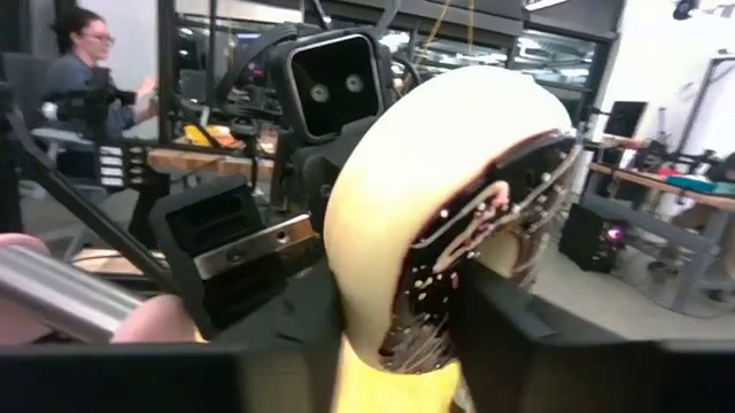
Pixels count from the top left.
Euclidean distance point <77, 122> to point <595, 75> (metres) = 5.32
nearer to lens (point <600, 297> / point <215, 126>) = point <215, 126>
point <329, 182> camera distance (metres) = 0.15
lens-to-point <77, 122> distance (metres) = 1.46
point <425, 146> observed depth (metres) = 0.07
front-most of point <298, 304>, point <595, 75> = point <298, 304>
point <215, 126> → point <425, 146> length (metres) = 2.04
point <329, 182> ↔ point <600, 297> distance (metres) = 3.20
